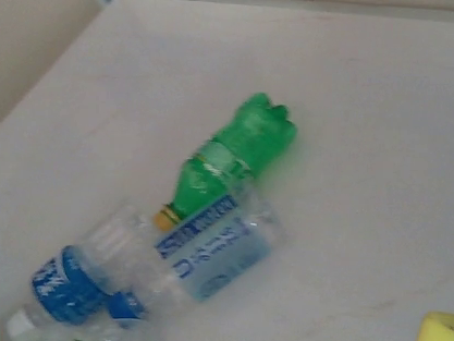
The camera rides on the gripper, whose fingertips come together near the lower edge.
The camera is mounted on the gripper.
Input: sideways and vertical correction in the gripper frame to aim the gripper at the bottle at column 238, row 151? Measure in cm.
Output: Move 3.1 centimeters right and 7.9 centimeters down.
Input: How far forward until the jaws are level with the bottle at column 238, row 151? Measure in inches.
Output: 11.2 inches.
